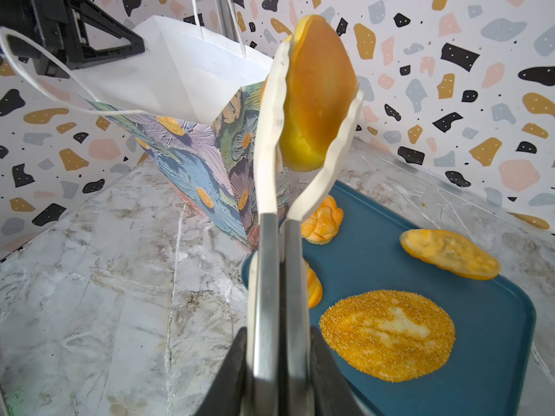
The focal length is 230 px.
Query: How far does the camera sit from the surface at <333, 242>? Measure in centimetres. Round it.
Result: roughly 42 centimetres
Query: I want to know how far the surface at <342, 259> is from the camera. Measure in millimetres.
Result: roughly 398 millimetres
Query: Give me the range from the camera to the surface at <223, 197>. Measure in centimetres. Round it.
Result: roughly 30 centimetres
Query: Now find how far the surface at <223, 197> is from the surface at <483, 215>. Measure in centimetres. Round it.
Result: roughly 48 centimetres
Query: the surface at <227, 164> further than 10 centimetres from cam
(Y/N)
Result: Y
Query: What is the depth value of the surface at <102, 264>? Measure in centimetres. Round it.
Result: roughly 42 centimetres
